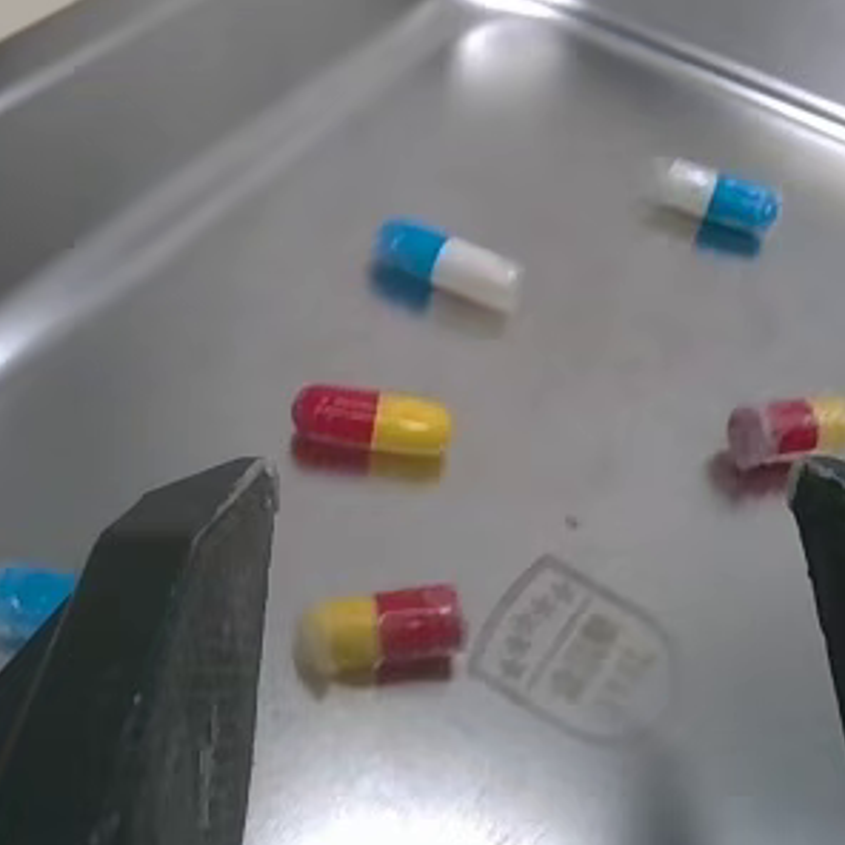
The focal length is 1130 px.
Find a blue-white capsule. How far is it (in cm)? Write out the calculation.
Position in the image: (715, 198)
Edges: (653, 177), (775, 217)
Apparent span = sqrt((775 - 653)^2 + (217 - 177)^2) = 128 px
True span: about 2.1 cm
Depth = focal length * true span / apparent span = 1130 * 2.1 / 128 = 18.5 cm
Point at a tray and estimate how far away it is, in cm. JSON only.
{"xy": [49, 286], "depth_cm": 15.6}
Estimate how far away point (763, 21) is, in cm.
21.0
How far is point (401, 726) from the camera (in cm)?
12.1
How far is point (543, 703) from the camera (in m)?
0.125
